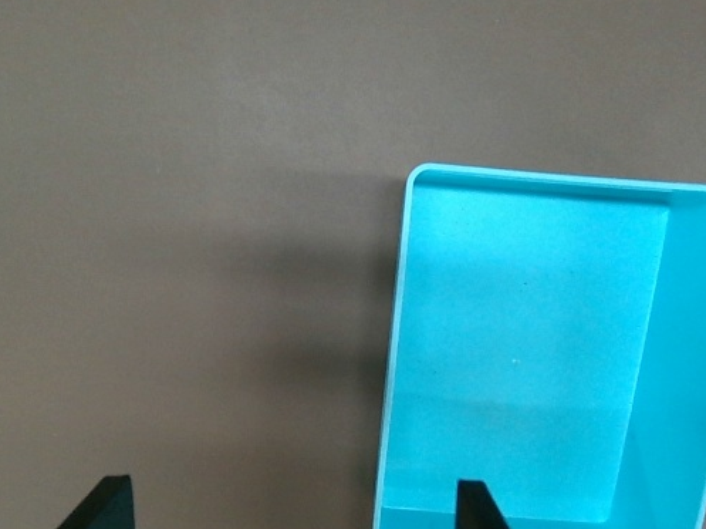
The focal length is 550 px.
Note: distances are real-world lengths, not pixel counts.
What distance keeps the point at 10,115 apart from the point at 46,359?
20.7 centimetres

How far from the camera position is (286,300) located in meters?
0.469

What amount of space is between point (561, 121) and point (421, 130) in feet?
0.370

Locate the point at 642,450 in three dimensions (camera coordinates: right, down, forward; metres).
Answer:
(0.249, 0.160, 0.469)

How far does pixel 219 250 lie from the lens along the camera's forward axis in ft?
1.513

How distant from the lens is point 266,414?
485 mm

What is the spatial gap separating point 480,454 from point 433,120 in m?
0.296

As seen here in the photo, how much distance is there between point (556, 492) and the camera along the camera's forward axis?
50.2 cm

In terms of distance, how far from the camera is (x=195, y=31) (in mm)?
434

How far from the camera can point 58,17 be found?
0.431m

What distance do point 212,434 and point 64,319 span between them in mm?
164

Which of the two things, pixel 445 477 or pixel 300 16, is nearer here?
pixel 300 16

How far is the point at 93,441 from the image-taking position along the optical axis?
48.6 centimetres

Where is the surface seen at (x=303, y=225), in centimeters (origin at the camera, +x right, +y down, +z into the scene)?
(-4.2, -3.2, 45.9)

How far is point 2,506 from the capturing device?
494mm

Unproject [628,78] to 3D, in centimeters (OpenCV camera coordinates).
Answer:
(21.8, -14.6, 44.7)

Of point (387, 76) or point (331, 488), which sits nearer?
point (387, 76)

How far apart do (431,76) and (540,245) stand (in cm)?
16.5

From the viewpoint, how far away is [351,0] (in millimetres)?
433

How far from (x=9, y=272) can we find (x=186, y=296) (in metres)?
0.154

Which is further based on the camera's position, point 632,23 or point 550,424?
point 550,424
